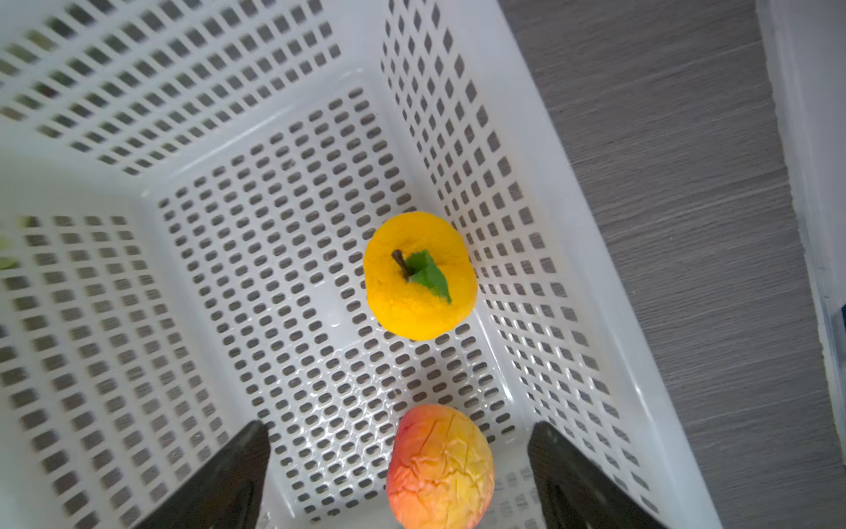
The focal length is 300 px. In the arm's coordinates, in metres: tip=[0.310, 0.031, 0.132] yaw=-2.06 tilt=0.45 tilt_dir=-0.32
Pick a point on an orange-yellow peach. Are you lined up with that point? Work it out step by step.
Orange-yellow peach: pixel (442, 460)
Going straight down, the gripper lands at: (423, 339)
Error right in the image ≈ 0.012 m
Error up in the image ≈ -0.049 m
Image right, in the arm's axes = (cos(yaw), sin(yaw)) = (cos(-2.06), sin(-2.06)) = (-0.470, -0.883)
Image up, in the arm's axes = (-sin(yaw), cos(yaw)) = (0.883, -0.470)
Move = error right * image right + error up * image up = 0.012 * (-0.470, -0.883) + (-0.049) * (0.883, -0.470) = (-0.049, 0.012) m
New position = tip + move = (0.310, 0.031) + (-0.049, 0.012) = (0.261, 0.043) m
Length of the move = sqrt((-0.049)^2 + 0.012^2) = 0.050 m
Lined up (within 0.02 m)? 0.050 >= 0.02, so no
